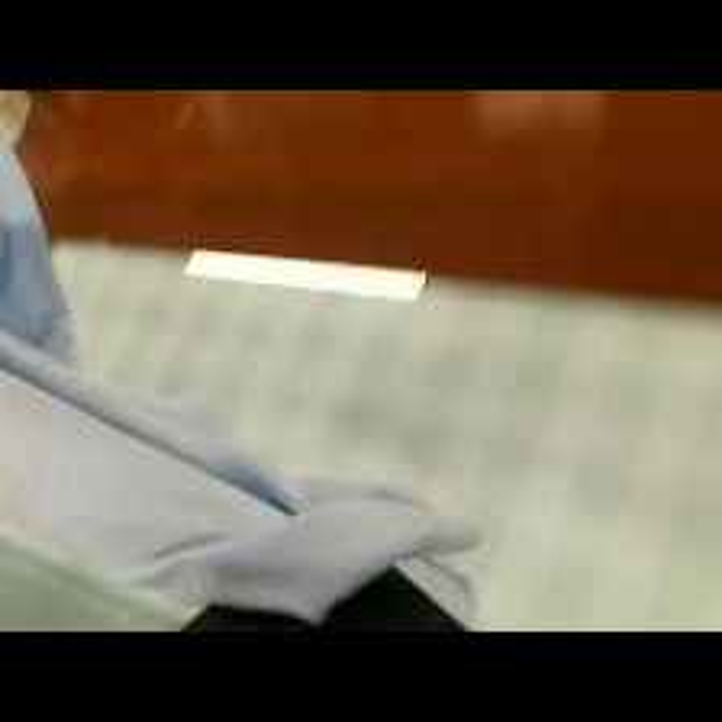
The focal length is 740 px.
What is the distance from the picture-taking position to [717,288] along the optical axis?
617mm

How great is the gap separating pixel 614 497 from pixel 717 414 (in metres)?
0.101

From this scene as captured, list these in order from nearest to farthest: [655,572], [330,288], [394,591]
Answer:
[394,591], [655,572], [330,288]

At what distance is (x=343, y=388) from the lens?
2.381ft

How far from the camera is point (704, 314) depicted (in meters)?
0.609

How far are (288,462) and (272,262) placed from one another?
0.799 ft

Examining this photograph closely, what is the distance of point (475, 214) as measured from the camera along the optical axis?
29.27 inches

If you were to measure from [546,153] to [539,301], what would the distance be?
6.54 inches

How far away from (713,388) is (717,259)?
0.393ft

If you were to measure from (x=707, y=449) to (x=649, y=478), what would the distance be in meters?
0.047

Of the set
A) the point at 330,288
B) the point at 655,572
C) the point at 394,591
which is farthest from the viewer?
the point at 330,288

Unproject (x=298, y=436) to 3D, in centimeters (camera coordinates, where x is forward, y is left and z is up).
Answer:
(72.6, 1.5, -3.5)

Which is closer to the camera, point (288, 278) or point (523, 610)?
point (523, 610)

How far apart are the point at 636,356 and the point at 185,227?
0.546m

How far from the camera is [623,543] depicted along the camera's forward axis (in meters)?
0.572

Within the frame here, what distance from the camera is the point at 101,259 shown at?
0.955 metres

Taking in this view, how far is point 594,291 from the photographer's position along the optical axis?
25.92 inches

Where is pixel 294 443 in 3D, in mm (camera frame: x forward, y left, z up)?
(725, 18, -41)

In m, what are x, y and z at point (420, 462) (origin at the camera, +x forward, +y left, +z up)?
(0.663, -0.096, -0.055)

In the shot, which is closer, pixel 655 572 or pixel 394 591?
pixel 394 591

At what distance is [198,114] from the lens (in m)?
0.936

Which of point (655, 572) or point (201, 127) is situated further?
point (201, 127)

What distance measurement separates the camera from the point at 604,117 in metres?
0.719
